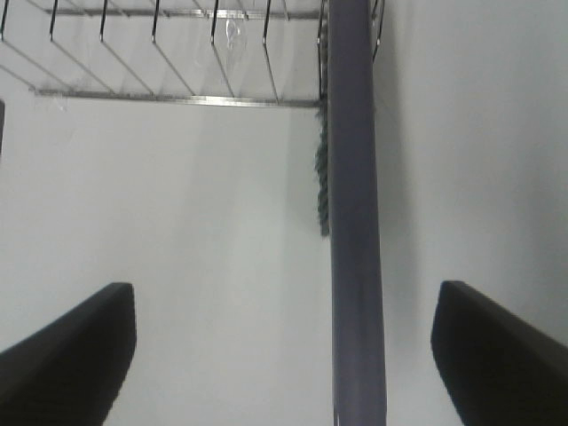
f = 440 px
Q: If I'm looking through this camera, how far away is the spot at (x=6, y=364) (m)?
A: approximately 0.077 metres
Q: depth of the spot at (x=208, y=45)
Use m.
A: approximately 0.399 metres
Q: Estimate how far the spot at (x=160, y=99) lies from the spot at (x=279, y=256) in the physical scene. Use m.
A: approximately 0.175 metres
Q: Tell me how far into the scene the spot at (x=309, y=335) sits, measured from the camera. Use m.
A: approximately 0.365 metres
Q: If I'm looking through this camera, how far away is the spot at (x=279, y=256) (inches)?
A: approximately 14.7 inches
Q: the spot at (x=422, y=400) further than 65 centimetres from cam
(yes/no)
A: no
